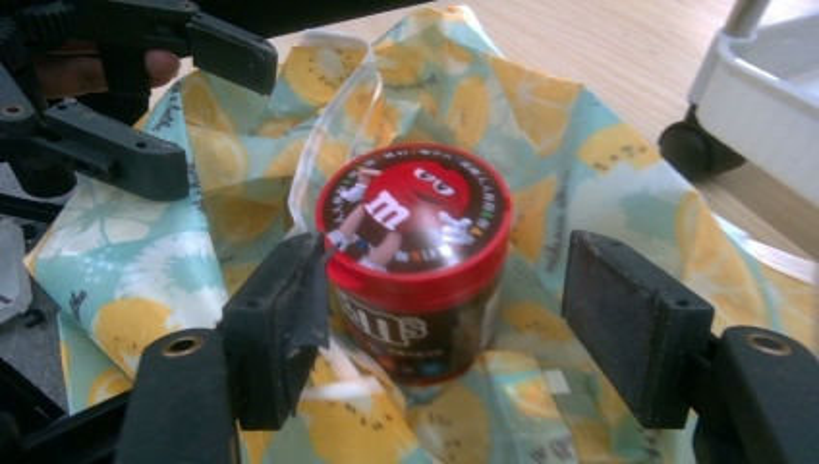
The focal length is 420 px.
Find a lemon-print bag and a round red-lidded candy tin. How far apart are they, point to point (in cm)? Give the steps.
Lemon-print bag: pixel (140, 263), depth ≈ 12.3 cm
Round red-lidded candy tin: pixel (414, 209), depth ≈ 13.1 cm
Difference across the image ≈ 8.3 cm
Depth difference = 13.1 - 12.3 = 0.8 cm
Total distance = sqrt(difference across the image^2 + depth difference^2) = sqrt(8.3^2 + 0.8^2) = 8.3 cm
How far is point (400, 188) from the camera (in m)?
0.138
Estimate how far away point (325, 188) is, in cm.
14.7
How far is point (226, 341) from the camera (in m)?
0.067
